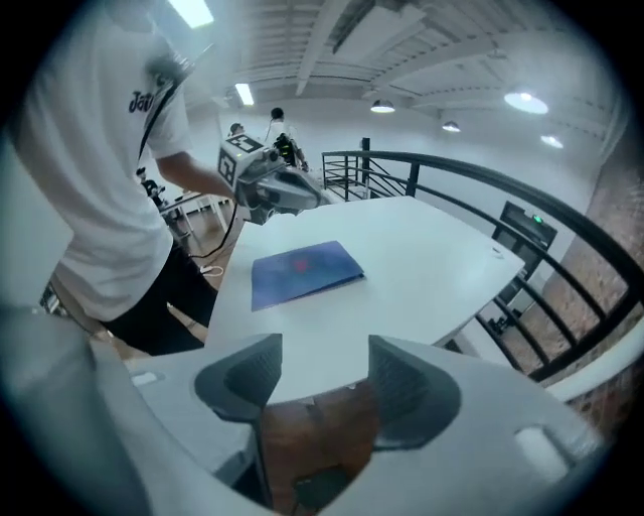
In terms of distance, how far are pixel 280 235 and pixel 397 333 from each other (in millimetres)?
393

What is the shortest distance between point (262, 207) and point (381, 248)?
0.919ft

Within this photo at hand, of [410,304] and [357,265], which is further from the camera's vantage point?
[357,265]

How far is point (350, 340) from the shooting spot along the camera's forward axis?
0.19 m

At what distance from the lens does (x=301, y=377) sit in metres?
0.15

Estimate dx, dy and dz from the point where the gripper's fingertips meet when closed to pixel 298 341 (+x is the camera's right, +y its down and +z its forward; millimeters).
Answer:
(-27, 59, 88)

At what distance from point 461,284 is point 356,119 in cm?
517.1

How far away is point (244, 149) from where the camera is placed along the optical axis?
0.20 m

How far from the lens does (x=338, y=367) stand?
163 millimetres

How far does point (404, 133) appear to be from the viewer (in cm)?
371.6

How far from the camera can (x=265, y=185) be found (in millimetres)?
220

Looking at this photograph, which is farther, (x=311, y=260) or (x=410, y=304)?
(x=311, y=260)

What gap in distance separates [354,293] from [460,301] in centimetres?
19.0

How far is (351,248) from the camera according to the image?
36.6cm

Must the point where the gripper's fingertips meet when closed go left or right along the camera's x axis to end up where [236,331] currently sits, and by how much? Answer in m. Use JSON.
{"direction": "left", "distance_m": 0.128}

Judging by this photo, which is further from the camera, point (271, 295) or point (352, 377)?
point (271, 295)

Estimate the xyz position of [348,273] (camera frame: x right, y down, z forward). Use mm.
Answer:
(48, 27, 285)

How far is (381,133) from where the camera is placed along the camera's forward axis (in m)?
3.70

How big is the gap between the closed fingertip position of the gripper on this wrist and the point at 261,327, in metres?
0.15

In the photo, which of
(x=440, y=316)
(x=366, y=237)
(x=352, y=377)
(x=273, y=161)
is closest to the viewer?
(x=352, y=377)

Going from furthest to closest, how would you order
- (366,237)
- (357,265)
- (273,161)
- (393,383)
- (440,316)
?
(366,237), (357,265), (273,161), (440,316), (393,383)

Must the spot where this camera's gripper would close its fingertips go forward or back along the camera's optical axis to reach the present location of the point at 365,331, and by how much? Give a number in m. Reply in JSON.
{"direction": "forward", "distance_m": 0.091}

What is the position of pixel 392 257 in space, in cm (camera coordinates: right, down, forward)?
(15.6, -0.4, 32.5)

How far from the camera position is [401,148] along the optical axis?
3987mm

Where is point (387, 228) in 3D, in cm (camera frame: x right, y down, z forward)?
(19.3, -9.4, 43.4)

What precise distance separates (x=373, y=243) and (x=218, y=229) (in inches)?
124.56

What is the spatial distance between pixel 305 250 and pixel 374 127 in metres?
5.29
